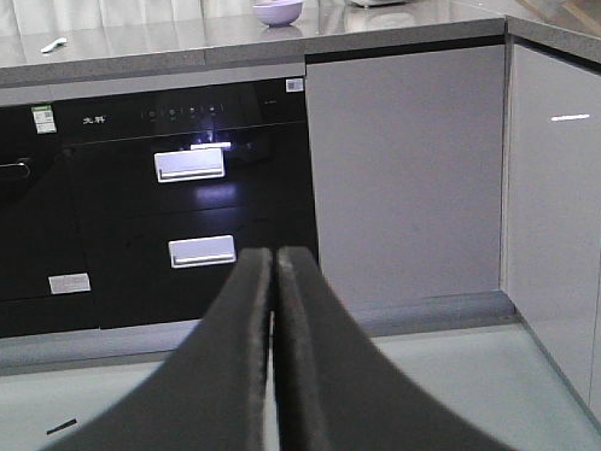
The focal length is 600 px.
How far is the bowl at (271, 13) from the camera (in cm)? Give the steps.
Real size: about 11.7 cm
Endpoints: (255, 13), (299, 13)
Size in pixels = 299 - 255 = 44 px
Distance from the camera = focal length * real size / size in pixels = 600 * 11.7 / 44 = 159.5 cm
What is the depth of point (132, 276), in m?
1.530
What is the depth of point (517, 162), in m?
1.408
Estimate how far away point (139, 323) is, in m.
1.574
